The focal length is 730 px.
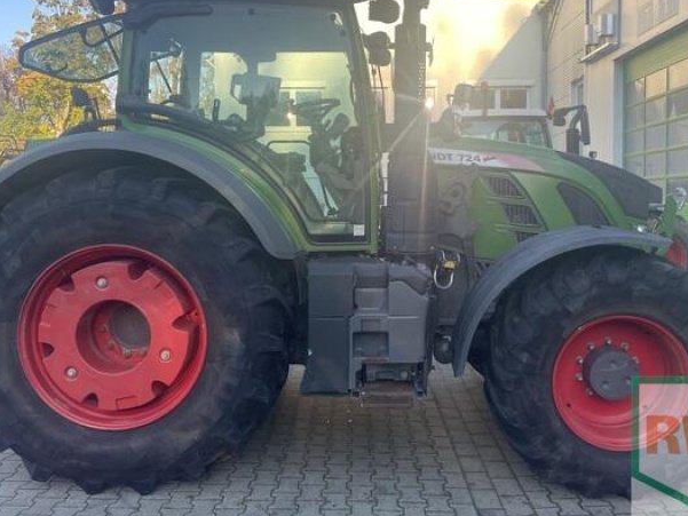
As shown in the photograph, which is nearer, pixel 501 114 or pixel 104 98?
pixel 104 98

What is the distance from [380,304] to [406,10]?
1521mm

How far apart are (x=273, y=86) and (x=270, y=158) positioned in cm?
36

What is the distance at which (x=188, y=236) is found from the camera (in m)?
3.33

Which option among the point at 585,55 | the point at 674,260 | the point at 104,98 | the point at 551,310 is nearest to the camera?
the point at 551,310

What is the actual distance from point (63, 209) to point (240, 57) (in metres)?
1.14

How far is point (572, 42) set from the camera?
1562cm

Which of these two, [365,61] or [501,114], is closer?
[365,61]

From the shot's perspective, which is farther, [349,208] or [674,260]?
[674,260]

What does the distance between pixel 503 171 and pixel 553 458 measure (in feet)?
5.38

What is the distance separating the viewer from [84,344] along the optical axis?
3.56 m

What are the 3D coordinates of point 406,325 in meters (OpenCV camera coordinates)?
(0.30, 0.32, 3.47)

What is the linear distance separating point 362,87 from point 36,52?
73.6 inches

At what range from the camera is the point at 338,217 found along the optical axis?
12.2 ft

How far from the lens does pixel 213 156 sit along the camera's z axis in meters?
3.52

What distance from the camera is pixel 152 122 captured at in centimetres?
377

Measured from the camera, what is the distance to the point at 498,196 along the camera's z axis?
4.18 meters

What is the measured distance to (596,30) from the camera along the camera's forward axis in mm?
13118

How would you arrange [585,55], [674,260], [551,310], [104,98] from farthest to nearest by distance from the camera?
[585,55], [674,260], [104,98], [551,310]

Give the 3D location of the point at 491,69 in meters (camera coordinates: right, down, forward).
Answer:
(3.74, -4.78, 18.29)

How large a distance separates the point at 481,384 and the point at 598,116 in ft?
33.3

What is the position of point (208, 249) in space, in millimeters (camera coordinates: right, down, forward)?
(-613, -37, 3337)

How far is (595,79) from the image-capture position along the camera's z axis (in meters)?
14.0
